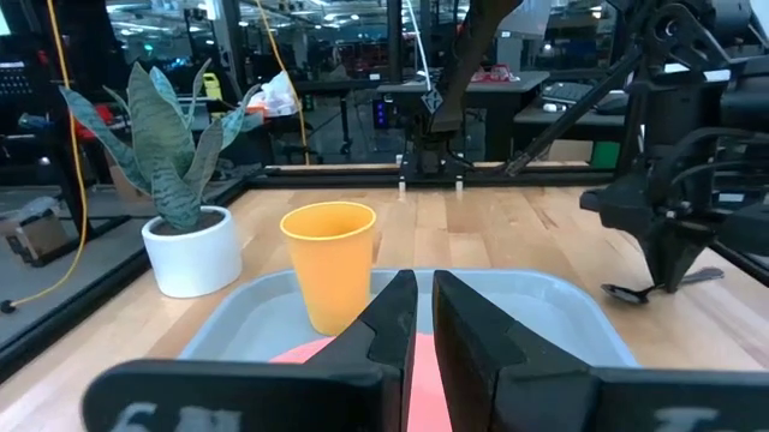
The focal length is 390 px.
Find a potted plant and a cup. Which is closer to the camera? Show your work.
Potted plant: at (190, 238), depth: about 40.9 cm
Cup: at (343, 269), depth: about 33.3 cm
Comparison: 33.3 < 40.9
Closer: cup
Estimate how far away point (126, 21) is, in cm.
330.4
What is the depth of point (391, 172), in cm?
80.9
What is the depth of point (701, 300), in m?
0.396
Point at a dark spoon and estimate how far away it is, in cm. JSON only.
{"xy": [709, 274], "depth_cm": 43.4}
